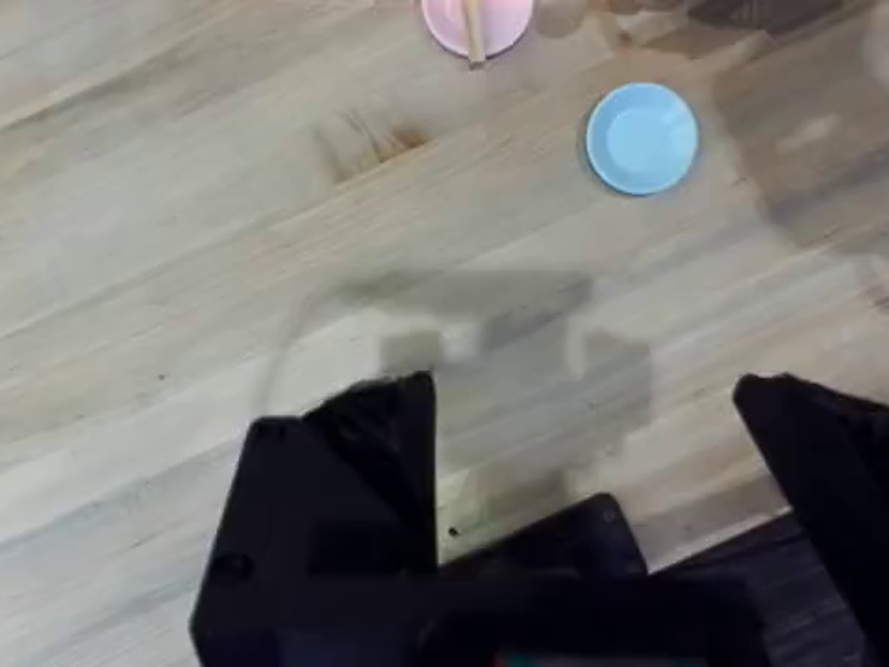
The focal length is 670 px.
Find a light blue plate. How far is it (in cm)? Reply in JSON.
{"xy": [643, 126], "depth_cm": 48.6}
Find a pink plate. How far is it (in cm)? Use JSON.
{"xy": [506, 36], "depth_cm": 48.0}
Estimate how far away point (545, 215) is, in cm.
49.4
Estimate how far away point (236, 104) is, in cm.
49.0
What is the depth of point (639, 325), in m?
0.497
